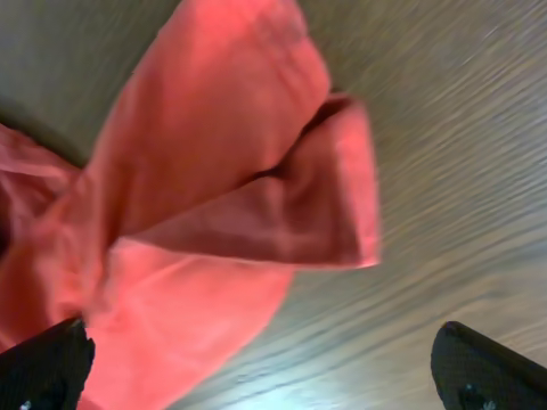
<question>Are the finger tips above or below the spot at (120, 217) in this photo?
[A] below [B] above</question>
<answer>A</answer>
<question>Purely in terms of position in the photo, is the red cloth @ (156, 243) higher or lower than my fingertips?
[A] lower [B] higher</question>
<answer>B</answer>
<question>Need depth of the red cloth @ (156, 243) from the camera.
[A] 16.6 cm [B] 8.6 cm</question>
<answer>A</answer>
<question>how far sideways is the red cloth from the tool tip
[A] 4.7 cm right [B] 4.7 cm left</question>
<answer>B</answer>
